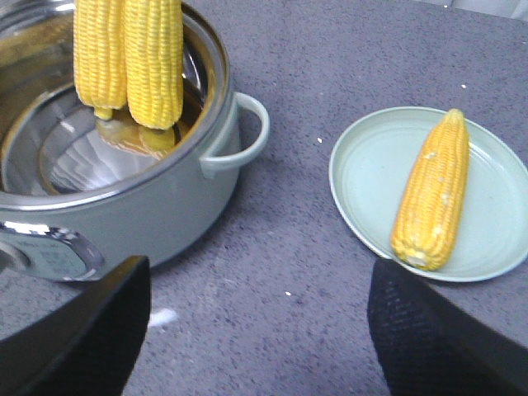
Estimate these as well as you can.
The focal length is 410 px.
How much distance separates the camera from the pot at (87, 202)? No need to be exact. 258 mm.
What's the lateral misalignment of the pot at (87, 202) relative to the jaws? No need to be exact. Left 109 mm.
Report the distance the green plate at (374, 153) lies ahead of the fingertips along the gripper's heading. No need to be exact. 320 mm.
How far to the side of the end effector does the green plate at (374, 153) lie? No need to be exact. Right 123 mm.
